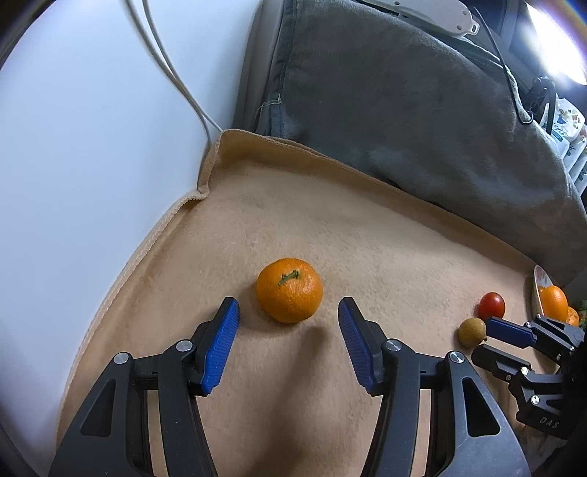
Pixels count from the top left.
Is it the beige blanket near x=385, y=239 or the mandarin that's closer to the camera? The mandarin.
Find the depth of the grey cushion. 16.5 cm.
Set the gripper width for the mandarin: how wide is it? 3.7 cm.
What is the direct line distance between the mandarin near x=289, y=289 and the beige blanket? 11.5 cm.
